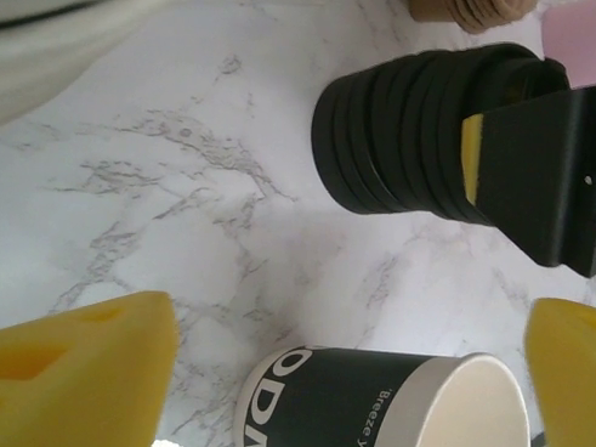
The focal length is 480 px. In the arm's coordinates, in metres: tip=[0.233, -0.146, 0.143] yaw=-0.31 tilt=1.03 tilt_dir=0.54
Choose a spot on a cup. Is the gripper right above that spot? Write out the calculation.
Cup: pixel (380, 409)
Spot straight below the gripper: (101, 285)
Error right in the image: about 0.064 m
Error up in the image: about -0.039 m
Image right, in the arm's axes = (cos(yaw), sin(yaw)) = (cos(-0.31), sin(-0.31)) = (0.952, -0.305)
Image up, in the arm's axes = (-sin(yaw), cos(yaw)) = (0.305, 0.952)
Move = error right * image right + error up * image up = 0.064 * (0.952, -0.305) + (-0.039) * (0.305, 0.952) = (0.049, -0.057) m
Goal = tip + move = (0.233, -0.146) + (0.049, -0.057) = (0.282, -0.203) m
Length of the move = sqrt(0.049^2 + (-0.057)^2) = 0.075 m
Lined up (within 0.02 m)? 0.075 >= 0.02, so no
